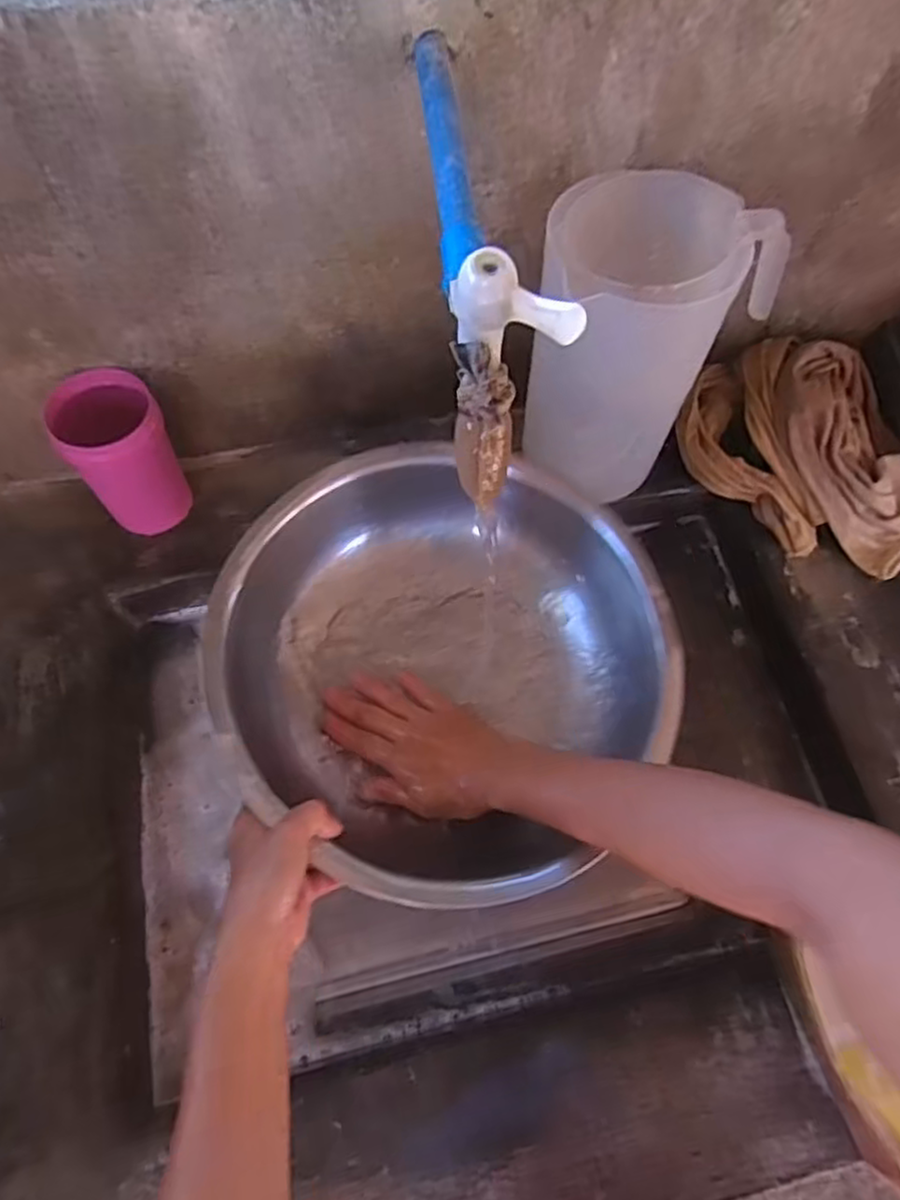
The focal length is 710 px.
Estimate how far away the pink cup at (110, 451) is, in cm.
63.7
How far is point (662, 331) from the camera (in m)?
0.550
